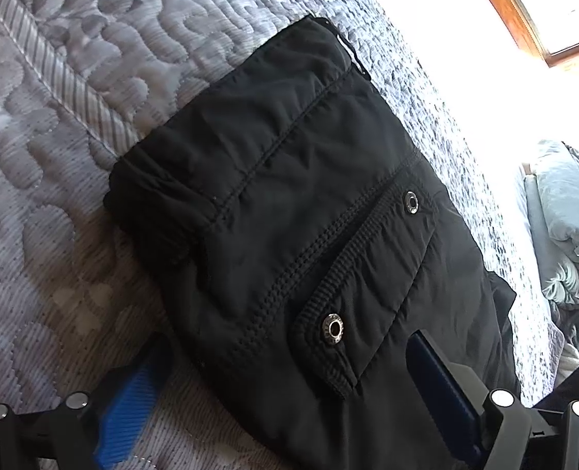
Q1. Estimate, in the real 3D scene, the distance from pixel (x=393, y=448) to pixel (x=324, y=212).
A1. 12.1 cm

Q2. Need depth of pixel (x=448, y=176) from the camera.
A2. 39.2 cm

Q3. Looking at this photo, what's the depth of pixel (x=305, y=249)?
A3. 11.6 cm

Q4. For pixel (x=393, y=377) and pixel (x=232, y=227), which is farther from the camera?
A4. Pixel (x=393, y=377)

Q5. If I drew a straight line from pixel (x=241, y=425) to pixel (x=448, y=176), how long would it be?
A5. 40.3 cm

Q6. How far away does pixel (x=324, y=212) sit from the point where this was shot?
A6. 12.4 cm

